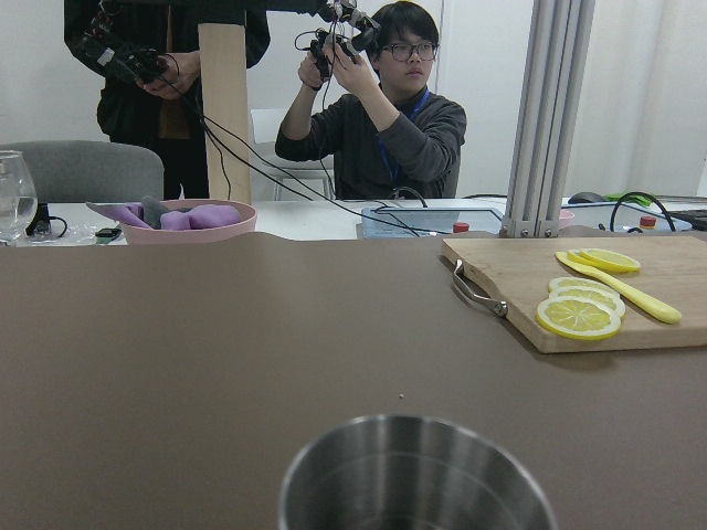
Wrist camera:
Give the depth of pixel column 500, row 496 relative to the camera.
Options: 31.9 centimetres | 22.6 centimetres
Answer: 22.6 centimetres
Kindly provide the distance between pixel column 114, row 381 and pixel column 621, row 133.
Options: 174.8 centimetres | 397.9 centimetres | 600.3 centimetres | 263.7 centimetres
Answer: 263.7 centimetres
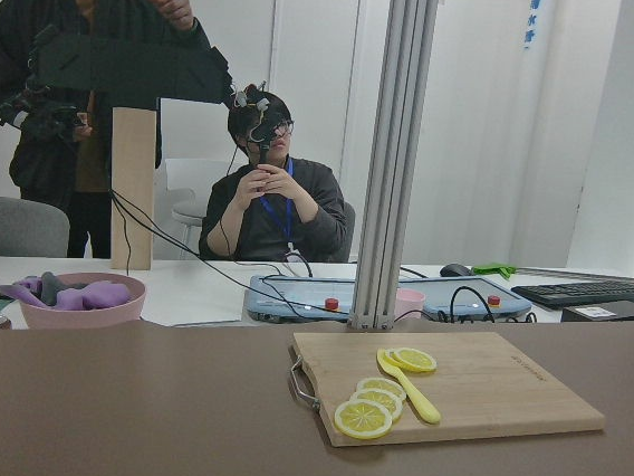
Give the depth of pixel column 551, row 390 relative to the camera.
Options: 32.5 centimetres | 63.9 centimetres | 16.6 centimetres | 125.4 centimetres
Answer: 63.9 centimetres
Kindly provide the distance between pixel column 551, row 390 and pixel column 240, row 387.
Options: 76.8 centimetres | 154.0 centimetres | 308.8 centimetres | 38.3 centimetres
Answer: 38.3 centimetres
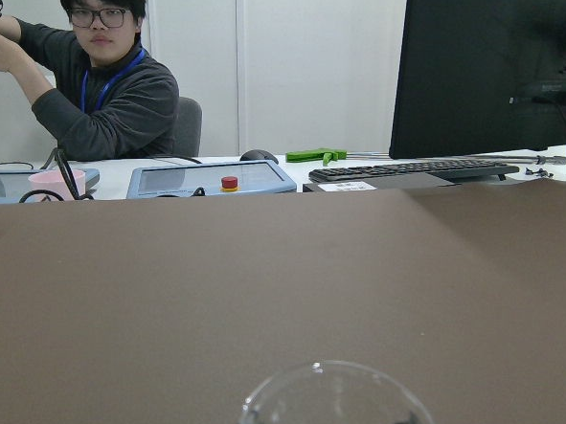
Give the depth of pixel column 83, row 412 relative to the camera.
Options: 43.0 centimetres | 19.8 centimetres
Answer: 19.8 centimetres
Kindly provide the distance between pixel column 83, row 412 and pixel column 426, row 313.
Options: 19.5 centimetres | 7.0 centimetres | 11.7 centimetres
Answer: 19.5 centimetres
